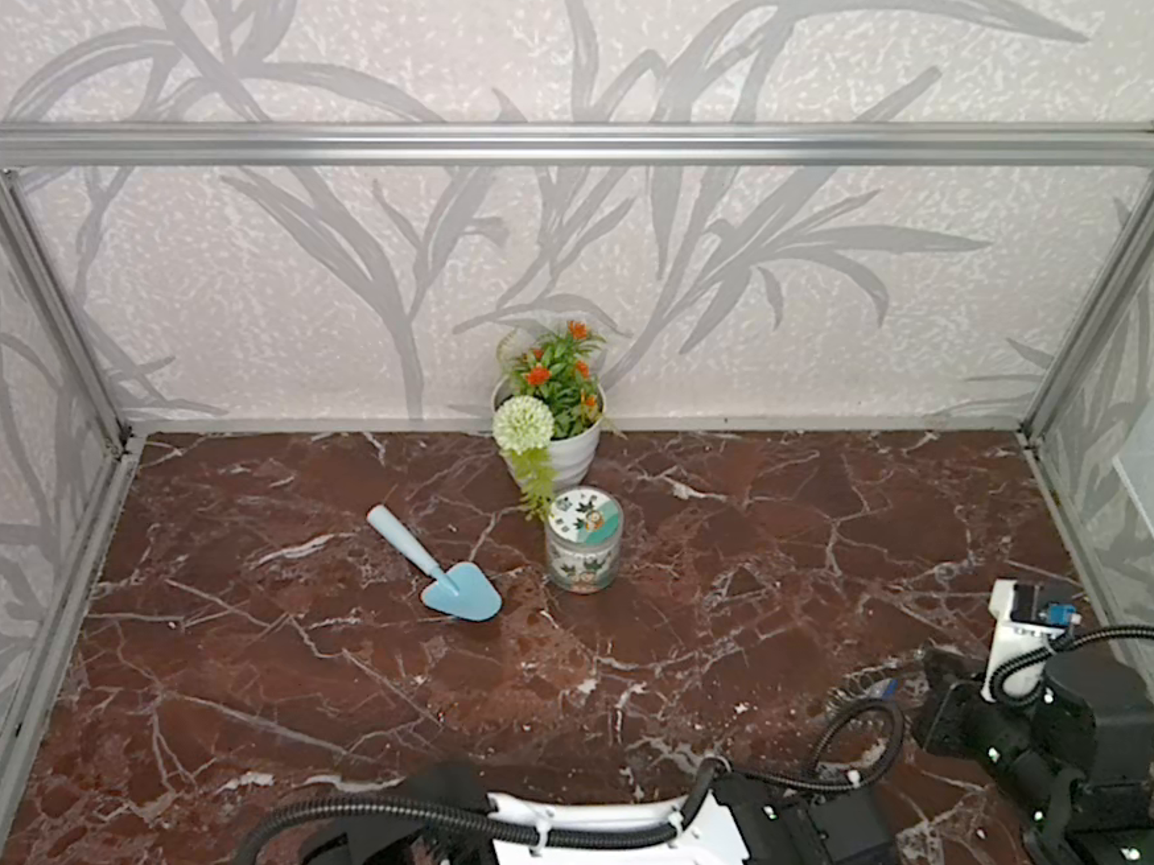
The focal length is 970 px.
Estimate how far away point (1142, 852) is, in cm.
57.4
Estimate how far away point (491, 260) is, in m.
1.102
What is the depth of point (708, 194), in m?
1.043
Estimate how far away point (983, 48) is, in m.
0.930
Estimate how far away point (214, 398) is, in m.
1.254
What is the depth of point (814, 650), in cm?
103.7
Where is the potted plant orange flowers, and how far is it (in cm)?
(549, 404), 106.0 cm
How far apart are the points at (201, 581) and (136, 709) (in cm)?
16.8
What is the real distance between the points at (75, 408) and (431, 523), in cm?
47.4
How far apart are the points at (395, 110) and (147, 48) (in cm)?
23.5
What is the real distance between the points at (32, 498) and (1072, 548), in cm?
122.2
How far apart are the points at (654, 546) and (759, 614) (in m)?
0.144
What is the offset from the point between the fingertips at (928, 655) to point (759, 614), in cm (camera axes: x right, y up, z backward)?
-8.5, 0.9, -24.8
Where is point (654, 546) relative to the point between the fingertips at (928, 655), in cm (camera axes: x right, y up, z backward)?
-19.4, 8.2, -30.7
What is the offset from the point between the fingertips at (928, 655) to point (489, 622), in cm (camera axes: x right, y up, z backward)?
-38.2, 0.3, -22.4
